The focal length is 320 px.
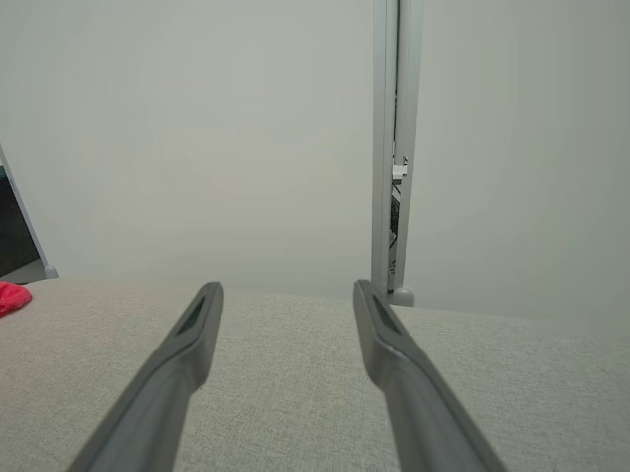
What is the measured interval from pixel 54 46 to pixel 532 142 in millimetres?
955

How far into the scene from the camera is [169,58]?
0.607 metres

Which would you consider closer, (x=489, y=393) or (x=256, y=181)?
(x=489, y=393)

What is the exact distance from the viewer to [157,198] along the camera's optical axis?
2.401 feet

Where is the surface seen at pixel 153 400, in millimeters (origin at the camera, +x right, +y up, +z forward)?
(-34, -35, 66)

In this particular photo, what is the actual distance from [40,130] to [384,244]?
867 millimetres

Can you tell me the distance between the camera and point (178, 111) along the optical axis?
0.643m

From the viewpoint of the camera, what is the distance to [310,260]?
2.300 ft

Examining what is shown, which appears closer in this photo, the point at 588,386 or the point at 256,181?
the point at 588,386

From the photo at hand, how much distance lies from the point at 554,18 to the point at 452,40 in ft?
0.437

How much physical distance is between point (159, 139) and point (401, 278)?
59.3 centimetres

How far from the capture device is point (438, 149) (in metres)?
0.574

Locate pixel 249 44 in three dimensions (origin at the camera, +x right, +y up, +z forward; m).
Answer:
(-0.116, 0.343, 0.569)

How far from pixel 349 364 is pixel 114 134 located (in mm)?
717

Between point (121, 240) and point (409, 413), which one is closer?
point (409, 413)

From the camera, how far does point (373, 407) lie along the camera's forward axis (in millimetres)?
250

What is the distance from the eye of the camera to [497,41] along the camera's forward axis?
0.498 metres

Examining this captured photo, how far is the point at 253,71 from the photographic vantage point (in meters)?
0.584

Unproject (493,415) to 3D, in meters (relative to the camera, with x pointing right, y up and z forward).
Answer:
(0.128, -0.130, 0.242)

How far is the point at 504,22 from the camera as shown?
487mm

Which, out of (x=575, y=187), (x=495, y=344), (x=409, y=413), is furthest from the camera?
(x=575, y=187)

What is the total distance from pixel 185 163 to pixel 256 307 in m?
0.428

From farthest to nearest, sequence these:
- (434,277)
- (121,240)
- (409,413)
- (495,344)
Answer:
(121,240)
(434,277)
(495,344)
(409,413)
